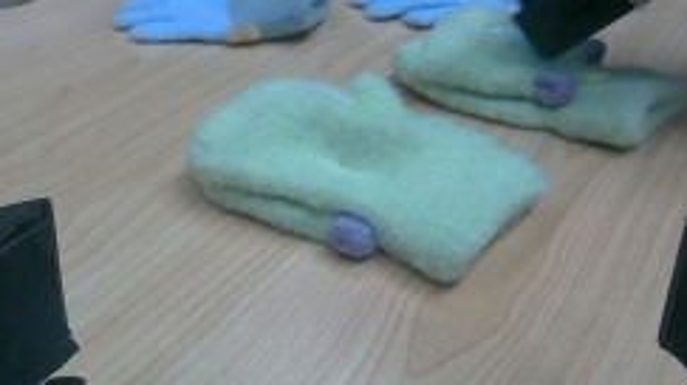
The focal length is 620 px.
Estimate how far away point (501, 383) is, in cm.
15.5
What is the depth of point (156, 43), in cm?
34.8
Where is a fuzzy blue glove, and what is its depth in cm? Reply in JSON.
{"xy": [193, 12], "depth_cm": 36.3}
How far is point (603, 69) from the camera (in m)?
0.258
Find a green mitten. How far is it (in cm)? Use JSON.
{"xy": [368, 176], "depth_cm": 20.0}
